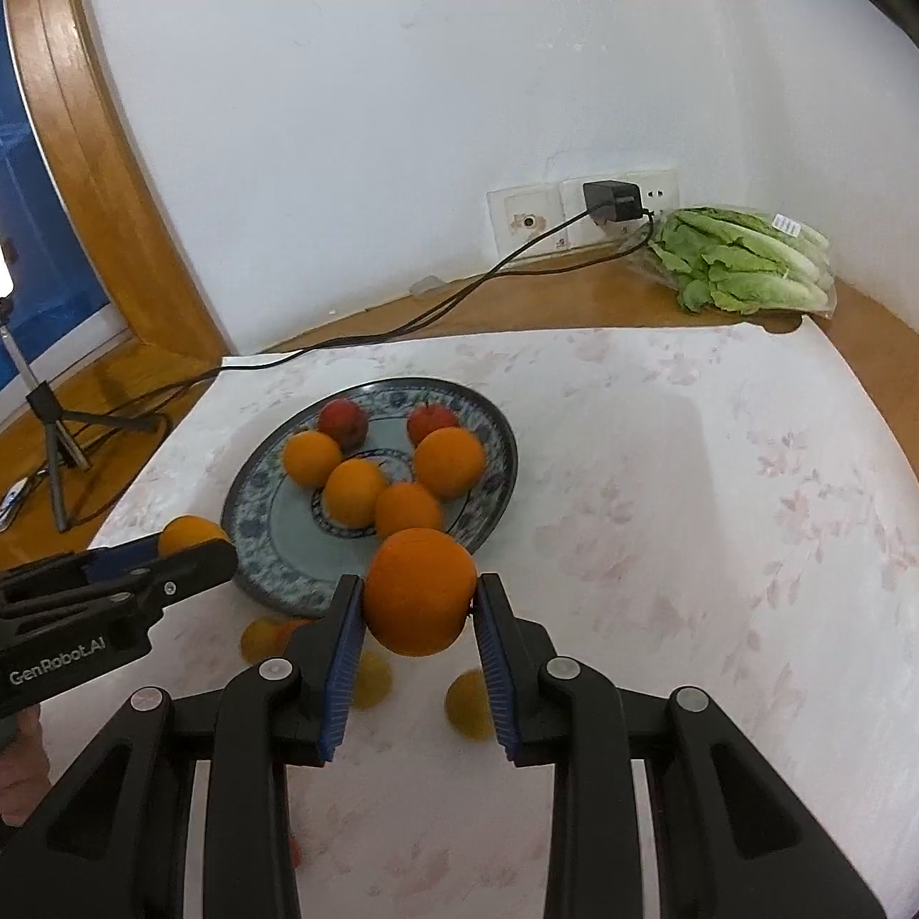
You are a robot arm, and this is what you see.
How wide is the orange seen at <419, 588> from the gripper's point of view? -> 27 millimetres
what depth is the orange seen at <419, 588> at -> 105 millimetres
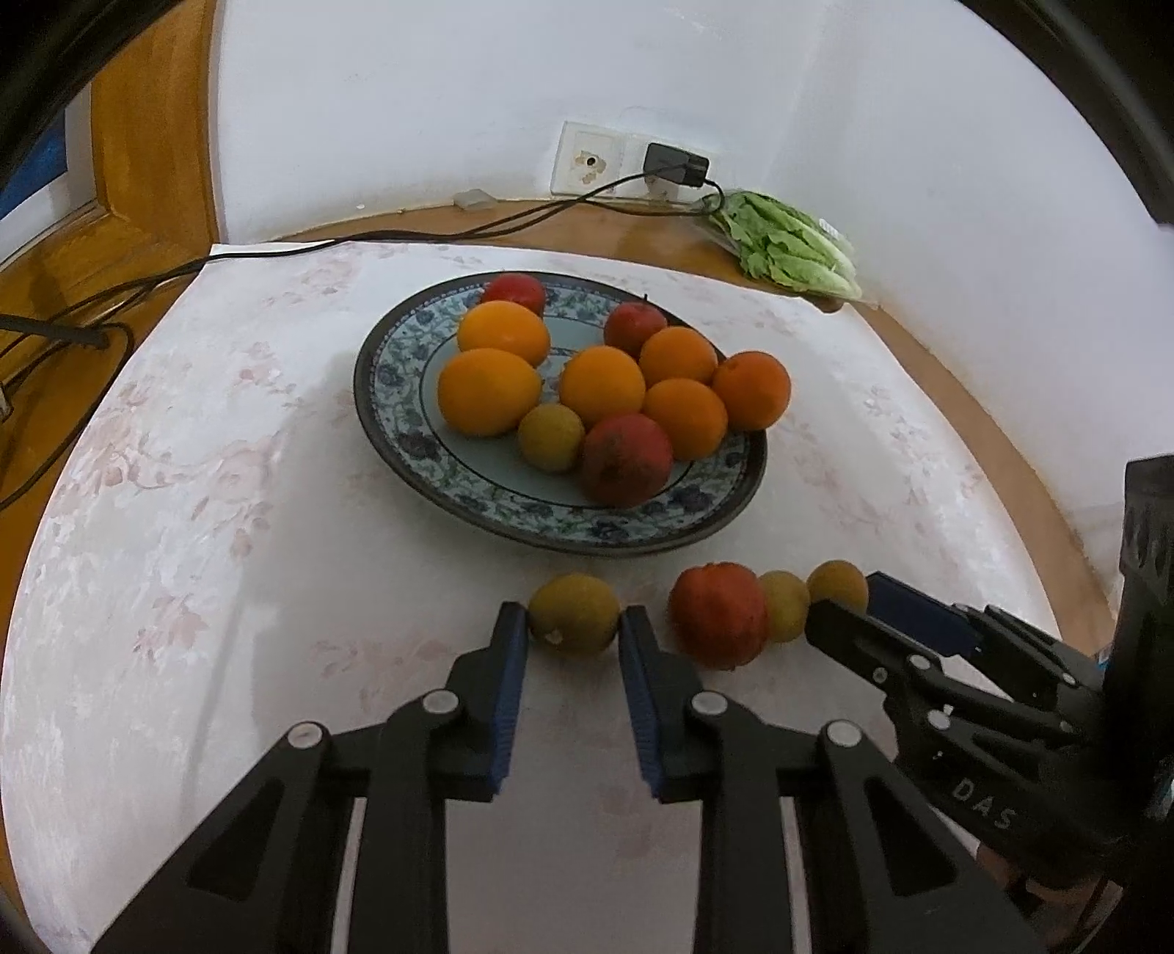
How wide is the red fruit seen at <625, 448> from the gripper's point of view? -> 30 millimetres
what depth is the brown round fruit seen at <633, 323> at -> 196 millimetres
